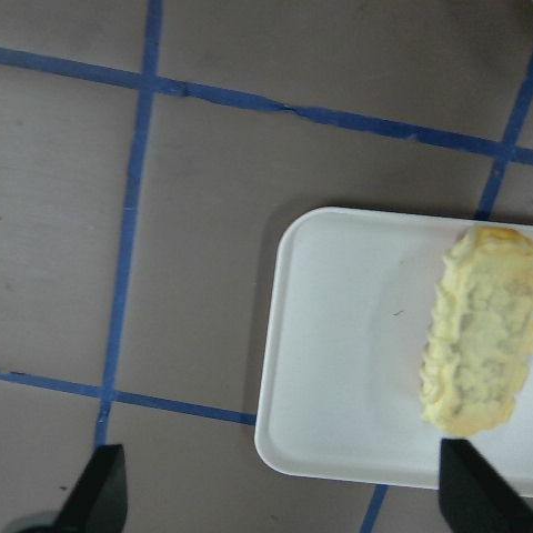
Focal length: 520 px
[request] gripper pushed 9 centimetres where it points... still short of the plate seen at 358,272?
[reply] yes
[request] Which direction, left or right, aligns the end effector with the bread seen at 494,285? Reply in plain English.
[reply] The bread? right.
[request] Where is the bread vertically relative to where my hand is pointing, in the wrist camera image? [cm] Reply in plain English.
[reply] That's 2.8 centimetres up, gripper frame.
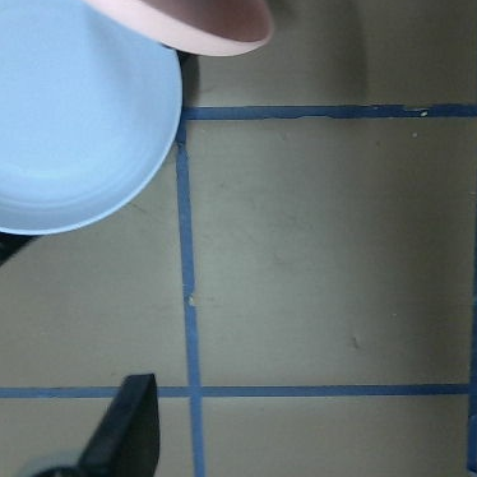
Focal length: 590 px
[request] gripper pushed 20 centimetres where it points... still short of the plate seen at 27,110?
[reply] yes
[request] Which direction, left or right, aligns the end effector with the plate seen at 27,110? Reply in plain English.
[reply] The plate seen at 27,110? left.
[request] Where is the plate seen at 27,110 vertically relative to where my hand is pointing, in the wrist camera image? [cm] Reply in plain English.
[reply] That's 7.2 centimetres up, gripper frame.
